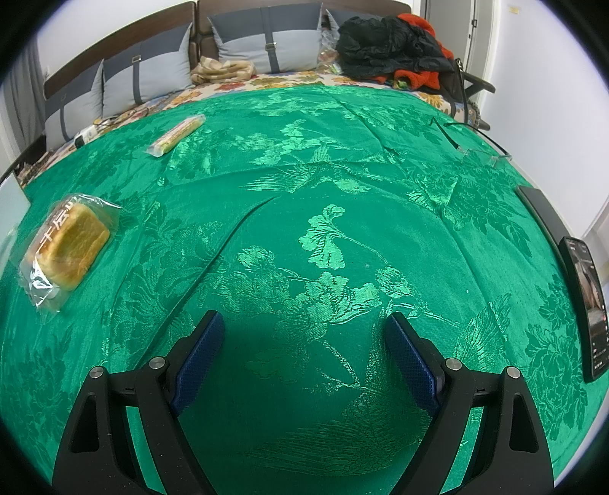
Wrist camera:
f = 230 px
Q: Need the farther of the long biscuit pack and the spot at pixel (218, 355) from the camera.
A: The long biscuit pack
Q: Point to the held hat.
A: Can't see any held hat
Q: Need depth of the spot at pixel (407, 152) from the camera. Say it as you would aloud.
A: Twenty-three centimetres
